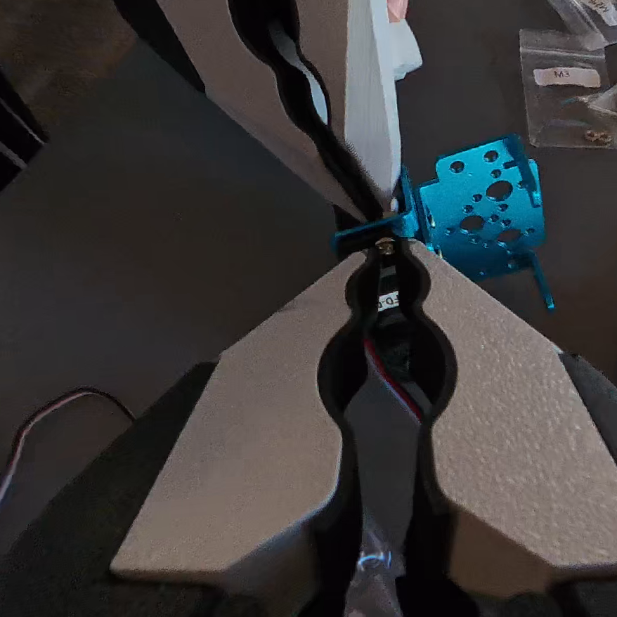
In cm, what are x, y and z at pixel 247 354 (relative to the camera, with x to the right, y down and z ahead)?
(-0.9, 0.8, 10.0)

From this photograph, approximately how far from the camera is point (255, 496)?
0.075m

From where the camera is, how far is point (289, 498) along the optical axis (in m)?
0.074

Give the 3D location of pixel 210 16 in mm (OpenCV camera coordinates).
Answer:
(-26, -84, 167)

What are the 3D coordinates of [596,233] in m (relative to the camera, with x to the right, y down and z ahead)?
(0.112, -0.029, 0.203)

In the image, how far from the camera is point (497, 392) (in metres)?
0.085

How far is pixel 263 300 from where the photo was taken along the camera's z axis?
0.695 feet

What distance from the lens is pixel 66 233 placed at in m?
0.236

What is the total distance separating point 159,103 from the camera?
0.852 feet

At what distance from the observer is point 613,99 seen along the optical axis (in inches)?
8.91

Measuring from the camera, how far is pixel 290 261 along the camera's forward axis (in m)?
0.217

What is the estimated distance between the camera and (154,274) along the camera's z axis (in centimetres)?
22.3
